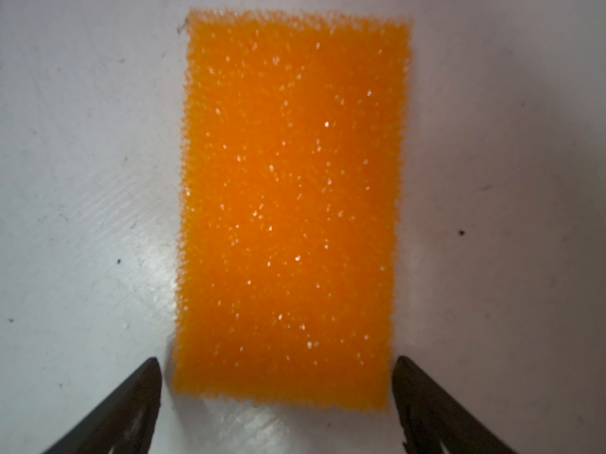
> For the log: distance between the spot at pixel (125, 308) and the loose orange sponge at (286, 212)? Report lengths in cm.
7.3 cm
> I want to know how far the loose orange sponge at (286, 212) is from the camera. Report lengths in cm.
9.7 cm
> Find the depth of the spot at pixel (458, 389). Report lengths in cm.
10.5 cm
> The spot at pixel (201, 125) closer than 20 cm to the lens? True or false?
True
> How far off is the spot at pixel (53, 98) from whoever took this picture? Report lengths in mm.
88 mm
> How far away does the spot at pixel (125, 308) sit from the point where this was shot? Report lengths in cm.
9.4 cm
